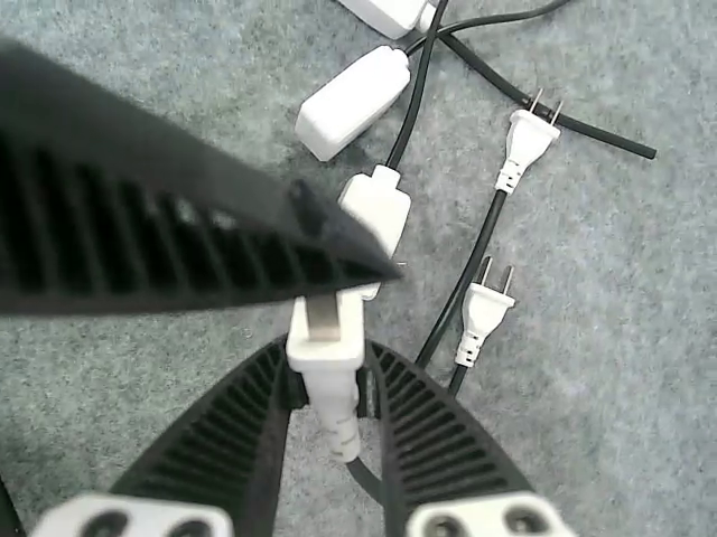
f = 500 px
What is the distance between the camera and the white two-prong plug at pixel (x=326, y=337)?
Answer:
10 cm or so.
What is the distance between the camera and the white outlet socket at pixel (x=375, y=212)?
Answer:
21 cm or so.
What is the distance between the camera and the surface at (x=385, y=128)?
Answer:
23 cm or so.
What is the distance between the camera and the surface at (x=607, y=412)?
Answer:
26 cm or so.
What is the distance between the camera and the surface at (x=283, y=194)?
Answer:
6 cm or so.
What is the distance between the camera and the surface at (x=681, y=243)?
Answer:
28 cm or so.
